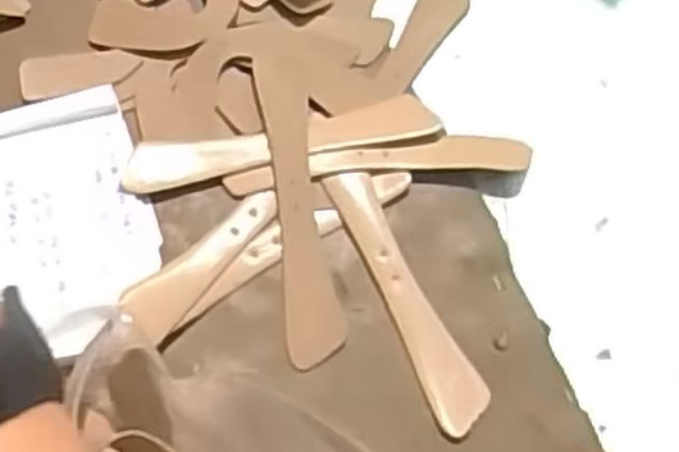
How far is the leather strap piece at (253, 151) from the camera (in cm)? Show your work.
Endpoints: (121, 174), (427, 109)
Actual span ≈ 19.4 cm
Span in pixels = √((427 − 121)² + (174 − 109)²) = 313 px
Focal length ≈ 910 px
Depth = focal length × actual span ÷ span in pixels = 910 × 19.4 ÷ 313 = 56.4 cm
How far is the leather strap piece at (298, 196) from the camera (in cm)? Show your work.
Endpoints: (275, 53), (315, 367)
Actual span ≈ 19.1 cm
Span in pixels = √((315 − 275)² + (367 − 53)²) = 317 px
Depth = focal length × actual span ÷ span in pixels = 910 × 19.1 ÷ 317 = 54.8 cm
